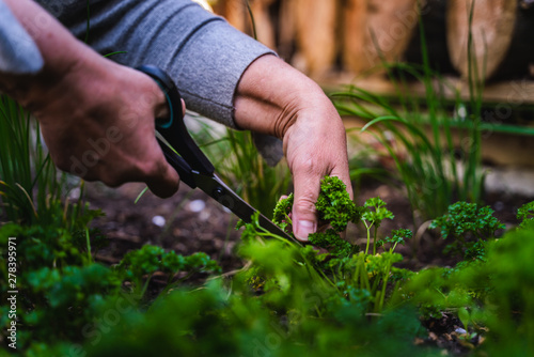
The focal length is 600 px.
By my estimate, point [167, 52] is 587 millimetres from the camera.
The camera's distance to the black scissor blade at [235, 202] comes out to 488 millimetres.
The camera's distance to point [145, 166] comes out to 428 millimetres.
The estimated distance from the scissors at [197, 157] to the black scissor blade at [235, 202] is 48 millimetres.
The z-distance from the camera to the scissors at [197, 157] is 483 millimetres.
The range from the camera to the blue scissor grip at [177, 123] is 465 millimetres.
A straight line from the blue scissor grip at [177, 123] to point [302, 169] would be 107 millimetres long.
